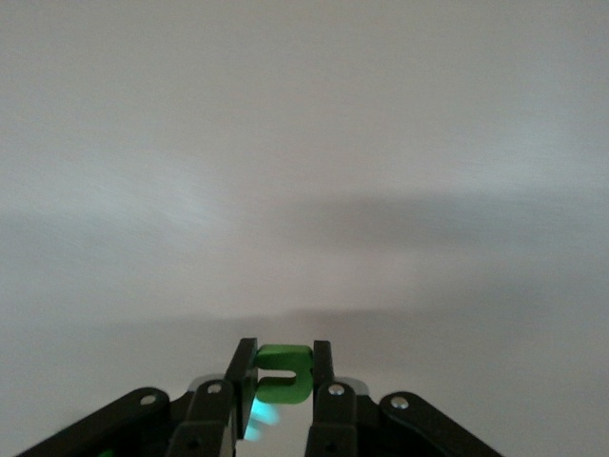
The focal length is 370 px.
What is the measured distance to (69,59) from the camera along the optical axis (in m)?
0.202

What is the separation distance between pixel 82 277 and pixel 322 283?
0.136 m

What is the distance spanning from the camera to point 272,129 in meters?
0.206

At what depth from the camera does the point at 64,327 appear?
20.9cm

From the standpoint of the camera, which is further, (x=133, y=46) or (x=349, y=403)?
(x=133, y=46)

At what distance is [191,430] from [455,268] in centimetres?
16.9

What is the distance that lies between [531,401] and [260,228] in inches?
7.43

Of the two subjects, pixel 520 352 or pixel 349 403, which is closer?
pixel 349 403

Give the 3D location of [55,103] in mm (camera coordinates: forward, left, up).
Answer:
(203, 140, 72)

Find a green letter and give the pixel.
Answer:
(302, 374)

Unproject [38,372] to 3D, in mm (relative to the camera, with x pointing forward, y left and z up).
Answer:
(210, 154, -80)

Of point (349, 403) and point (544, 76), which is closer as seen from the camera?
point (349, 403)

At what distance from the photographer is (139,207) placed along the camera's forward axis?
20.7 centimetres

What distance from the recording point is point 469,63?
0.206 meters

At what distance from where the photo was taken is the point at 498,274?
8.34 inches

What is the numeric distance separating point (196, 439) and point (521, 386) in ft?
0.668

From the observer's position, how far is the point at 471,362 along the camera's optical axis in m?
0.214

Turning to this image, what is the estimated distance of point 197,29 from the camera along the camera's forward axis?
0.202 metres
